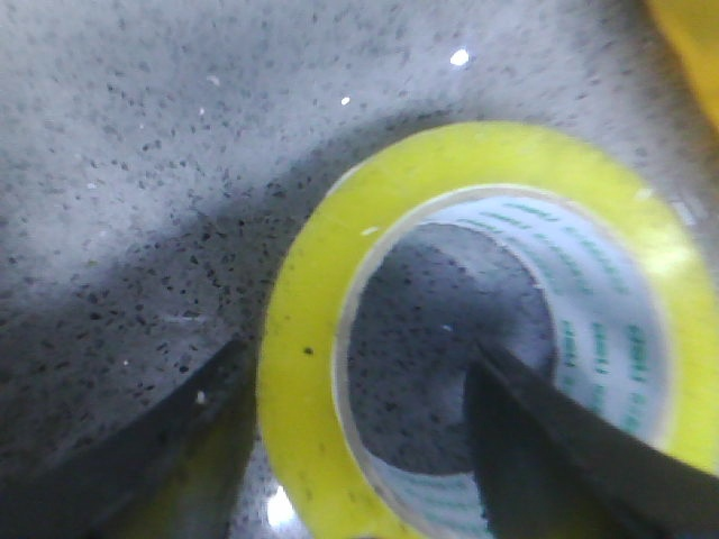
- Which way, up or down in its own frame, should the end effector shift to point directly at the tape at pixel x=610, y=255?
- Up
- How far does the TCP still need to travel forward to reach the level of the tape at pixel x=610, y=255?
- ~27 millimeters
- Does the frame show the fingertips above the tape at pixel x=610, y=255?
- No
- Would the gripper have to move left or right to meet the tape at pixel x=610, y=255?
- Right
